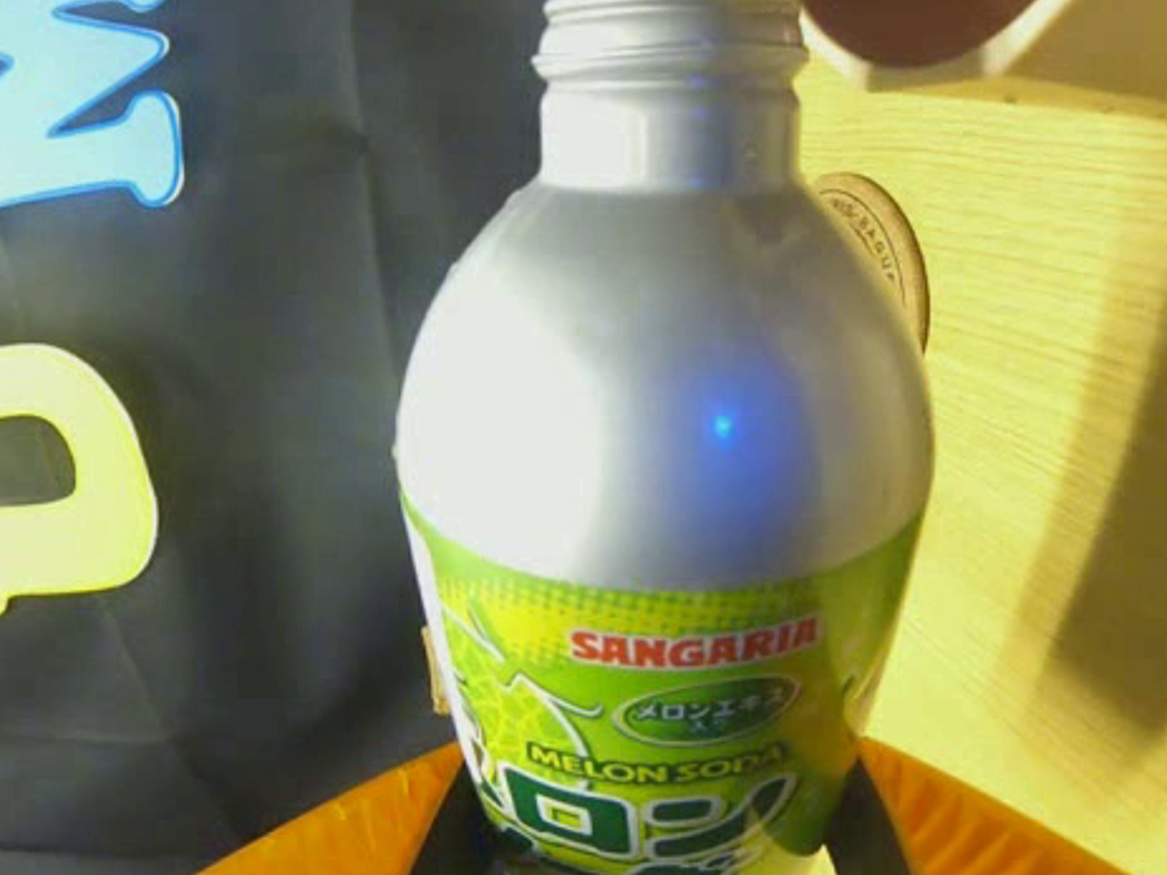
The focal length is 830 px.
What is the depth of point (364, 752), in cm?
84.2
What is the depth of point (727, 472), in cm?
7.3
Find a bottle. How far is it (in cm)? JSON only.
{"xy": [669, 404], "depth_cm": 7.2}
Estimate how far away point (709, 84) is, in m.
0.07
